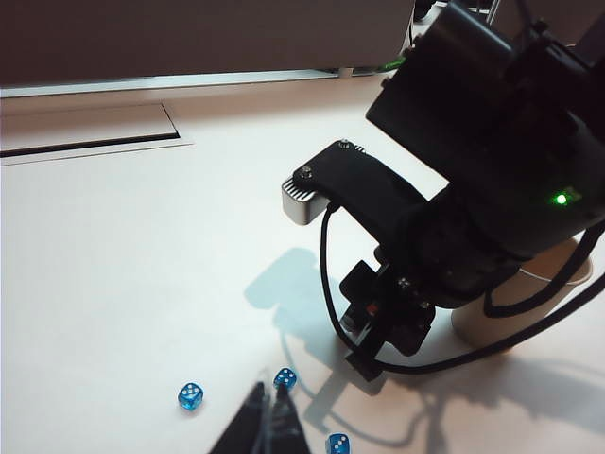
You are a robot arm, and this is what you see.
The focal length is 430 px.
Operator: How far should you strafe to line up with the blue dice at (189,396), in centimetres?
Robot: 6.7 cm left
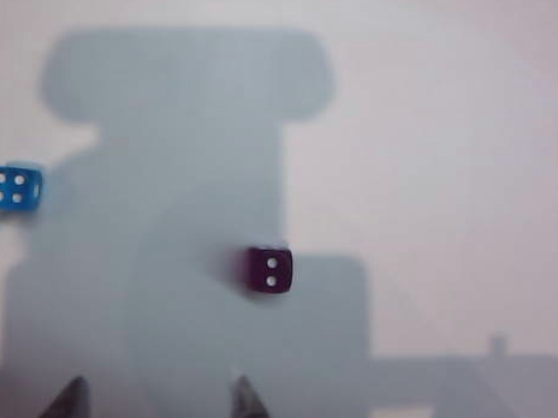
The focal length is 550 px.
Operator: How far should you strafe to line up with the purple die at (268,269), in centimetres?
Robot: 2.3 cm right
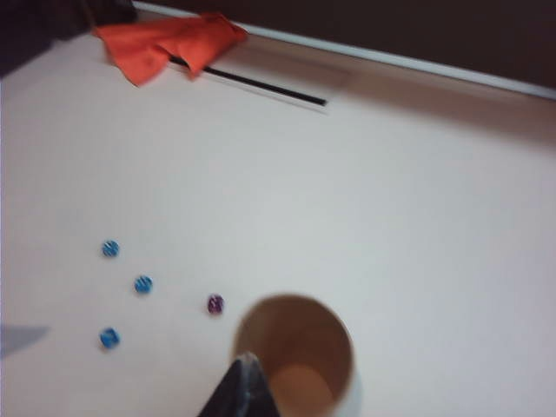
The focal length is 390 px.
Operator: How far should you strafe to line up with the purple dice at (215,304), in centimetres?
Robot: 5.4 cm left
